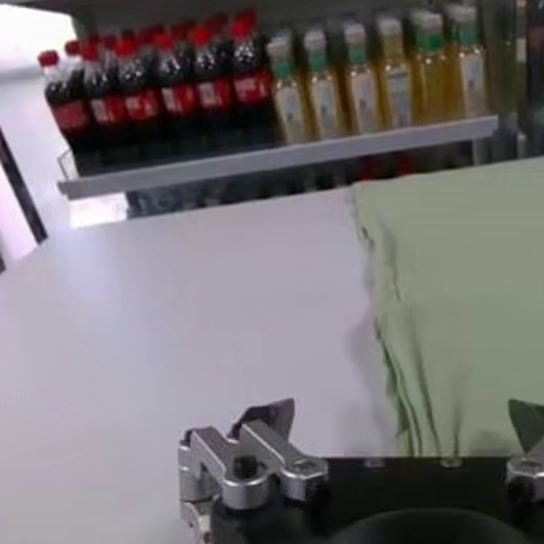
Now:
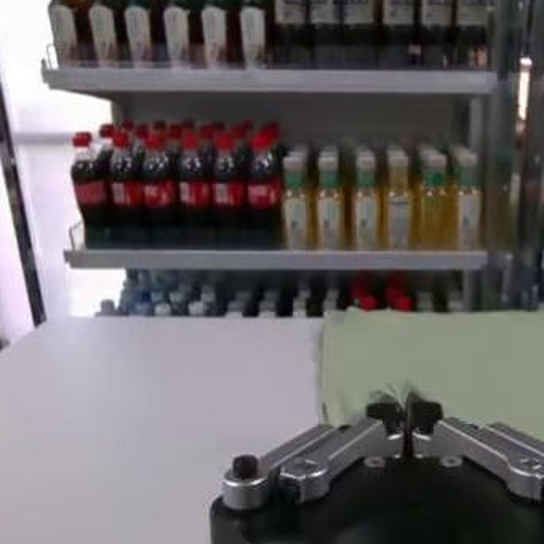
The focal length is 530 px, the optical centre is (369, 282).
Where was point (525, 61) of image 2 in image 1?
out of view
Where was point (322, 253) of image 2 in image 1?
[324, 143]
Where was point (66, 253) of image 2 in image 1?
[61, 185]
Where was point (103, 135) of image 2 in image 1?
[70, 53]
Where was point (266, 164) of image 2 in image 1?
[249, 54]
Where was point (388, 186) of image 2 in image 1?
[382, 59]
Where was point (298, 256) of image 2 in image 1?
[299, 151]
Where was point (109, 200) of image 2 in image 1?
[92, 120]
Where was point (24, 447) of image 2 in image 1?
[56, 344]
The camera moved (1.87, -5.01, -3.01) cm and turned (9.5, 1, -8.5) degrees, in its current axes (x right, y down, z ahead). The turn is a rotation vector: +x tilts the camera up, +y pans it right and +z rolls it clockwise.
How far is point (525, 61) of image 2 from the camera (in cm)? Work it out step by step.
Match in image 1: out of view, so can't triangulate
Depth ≈ 92.9 cm
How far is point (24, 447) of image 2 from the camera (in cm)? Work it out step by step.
Match in image 1: (56, 344)
Lens distortion: small
With the camera's turn undone = (56, 344) rotated by (-9.5, -1, 8.5) degrees = (22, 386)
Disparity in y = 386 - 447 = -61 px
Pixels from centre = 386 - 282 = 104 px
Depth = (focal length · move down - pixels from centre · move ahead) / disparity = (530 · (-5.01) - 104 · (-3.01)) / (-61) = (-2655.3 - (-313.04)) / (-61) = -2342.26 / (-61) = 38.4 cm
